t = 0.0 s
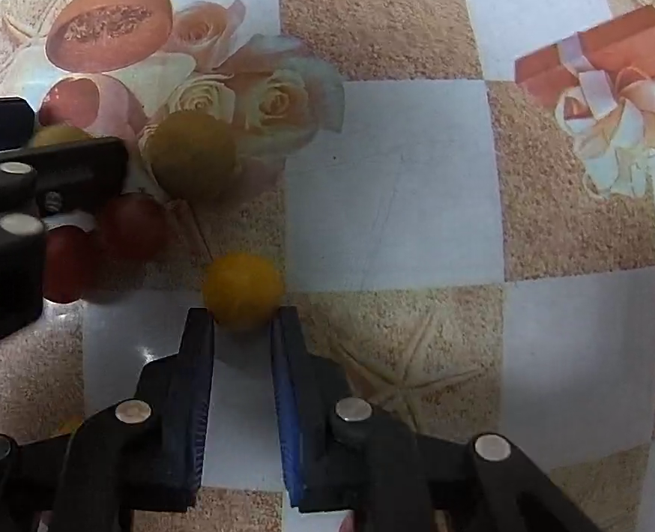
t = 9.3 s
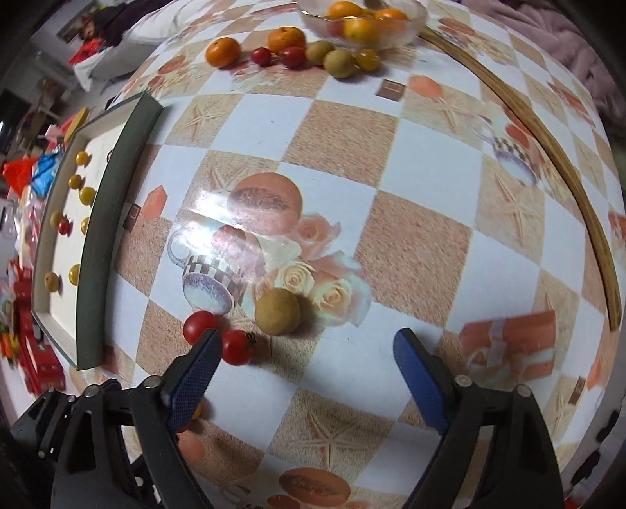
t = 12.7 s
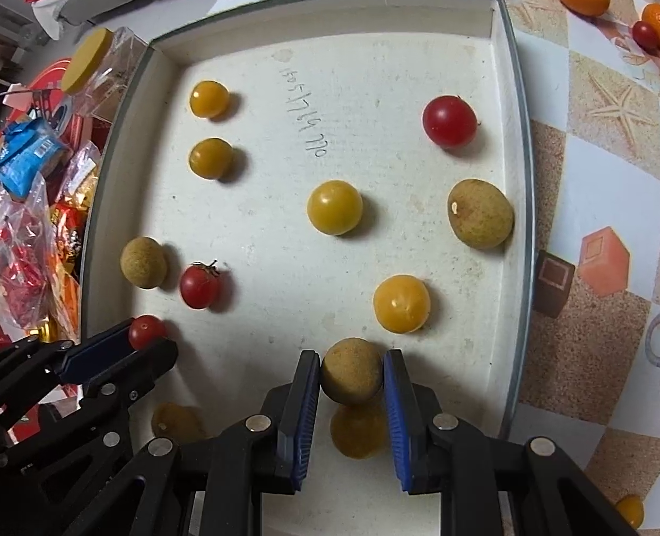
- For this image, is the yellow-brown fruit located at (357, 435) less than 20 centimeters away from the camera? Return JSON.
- {"estimate": true}
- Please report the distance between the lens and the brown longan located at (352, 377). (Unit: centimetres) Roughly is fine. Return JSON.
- {"estimate_cm": 11}
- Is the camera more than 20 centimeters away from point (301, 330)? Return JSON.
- {"estimate": false}
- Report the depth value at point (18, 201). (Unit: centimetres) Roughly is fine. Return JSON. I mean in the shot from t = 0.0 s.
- {"estimate_cm": 8}
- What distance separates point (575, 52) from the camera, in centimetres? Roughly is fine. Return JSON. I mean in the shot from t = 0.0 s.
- {"estimate_cm": 14}
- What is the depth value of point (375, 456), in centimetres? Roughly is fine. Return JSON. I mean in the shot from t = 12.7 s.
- {"estimate_cm": 13}
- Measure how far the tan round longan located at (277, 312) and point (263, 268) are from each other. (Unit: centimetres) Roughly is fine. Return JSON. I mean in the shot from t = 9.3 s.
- {"estimate_cm": 3}
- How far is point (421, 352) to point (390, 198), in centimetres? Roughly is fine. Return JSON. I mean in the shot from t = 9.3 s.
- {"estimate_cm": 9}
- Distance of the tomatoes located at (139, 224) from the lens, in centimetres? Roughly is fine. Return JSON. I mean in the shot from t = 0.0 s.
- {"estimate_cm": 12}
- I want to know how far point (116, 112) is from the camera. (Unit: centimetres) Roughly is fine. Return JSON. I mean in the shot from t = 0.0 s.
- {"estimate_cm": 14}
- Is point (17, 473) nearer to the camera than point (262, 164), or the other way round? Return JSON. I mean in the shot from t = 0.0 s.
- {"estimate": "point (17, 473)"}
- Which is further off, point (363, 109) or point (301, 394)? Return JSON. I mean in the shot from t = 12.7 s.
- {"estimate": "point (363, 109)"}
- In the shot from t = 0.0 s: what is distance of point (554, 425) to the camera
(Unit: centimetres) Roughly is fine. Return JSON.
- {"estimate_cm": 13}
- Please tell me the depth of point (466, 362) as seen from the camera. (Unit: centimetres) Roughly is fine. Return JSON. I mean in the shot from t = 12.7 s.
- {"estimate_cm": 12}
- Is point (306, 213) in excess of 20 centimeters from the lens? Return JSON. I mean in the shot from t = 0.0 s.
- {"estimate": false}
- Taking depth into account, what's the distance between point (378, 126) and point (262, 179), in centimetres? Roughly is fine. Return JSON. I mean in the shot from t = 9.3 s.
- {"estimate_cm": 9}
